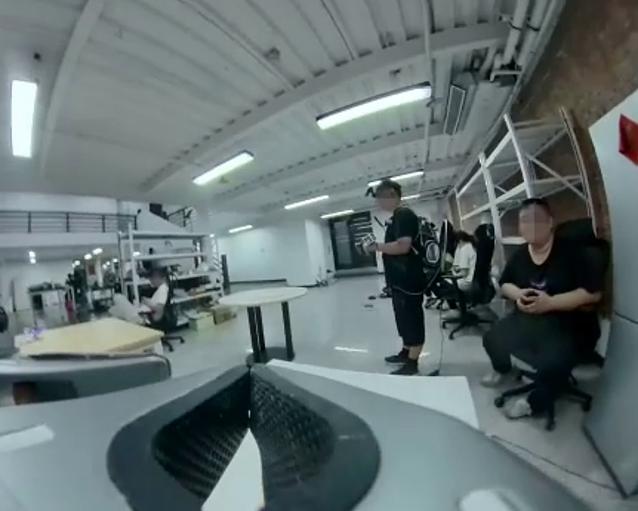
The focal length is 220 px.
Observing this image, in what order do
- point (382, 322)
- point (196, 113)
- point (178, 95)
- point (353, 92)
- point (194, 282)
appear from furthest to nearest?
point (194, 282) → point (382, 322) → point (353, 92) → point (196, 113) → point (178, 95)

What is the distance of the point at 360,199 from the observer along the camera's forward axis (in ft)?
15.549

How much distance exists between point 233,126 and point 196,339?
287.3 cm

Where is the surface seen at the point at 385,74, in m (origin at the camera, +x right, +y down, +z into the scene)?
(0.775, -1.798, 1.968)

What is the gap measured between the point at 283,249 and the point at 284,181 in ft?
4.748

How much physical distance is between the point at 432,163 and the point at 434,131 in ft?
4.950

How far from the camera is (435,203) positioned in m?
4.884

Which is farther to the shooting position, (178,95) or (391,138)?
(391,138)

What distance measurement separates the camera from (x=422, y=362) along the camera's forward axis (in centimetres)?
189.6

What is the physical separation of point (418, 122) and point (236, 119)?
2.564 metres

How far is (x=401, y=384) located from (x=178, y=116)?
9.042 feet

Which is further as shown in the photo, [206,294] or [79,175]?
[206,294]

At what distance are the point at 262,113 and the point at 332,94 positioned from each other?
0.790m

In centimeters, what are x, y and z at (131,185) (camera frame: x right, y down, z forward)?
(-317.5, -126.8, 287.2)

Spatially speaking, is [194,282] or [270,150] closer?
[270,150]

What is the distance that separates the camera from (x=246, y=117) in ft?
7.046

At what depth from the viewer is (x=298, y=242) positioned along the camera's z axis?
4735mm

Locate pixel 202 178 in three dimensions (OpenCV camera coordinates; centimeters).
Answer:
(-162.6, -113.5, 279.4)

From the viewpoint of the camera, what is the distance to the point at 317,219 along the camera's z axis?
5.062 meters

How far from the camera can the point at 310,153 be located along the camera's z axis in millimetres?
3523

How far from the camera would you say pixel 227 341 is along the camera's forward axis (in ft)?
8.888

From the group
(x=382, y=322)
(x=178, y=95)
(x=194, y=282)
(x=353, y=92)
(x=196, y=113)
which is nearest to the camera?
(x=178, y=95)

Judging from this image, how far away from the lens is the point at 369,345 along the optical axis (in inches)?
92.66
